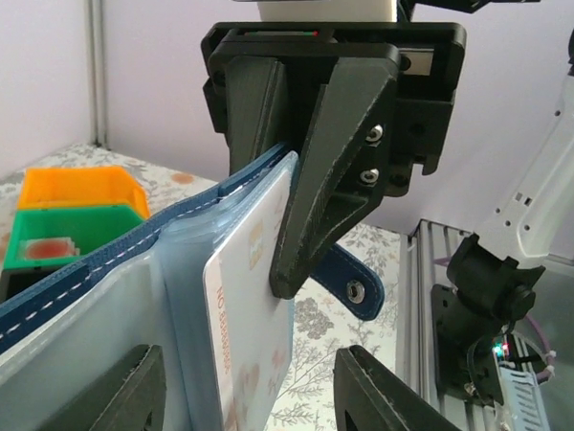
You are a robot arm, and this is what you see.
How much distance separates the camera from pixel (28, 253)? 48 cm
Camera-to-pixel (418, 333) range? 57 cm
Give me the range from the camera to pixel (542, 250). 46 cm
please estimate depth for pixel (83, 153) 83 cm
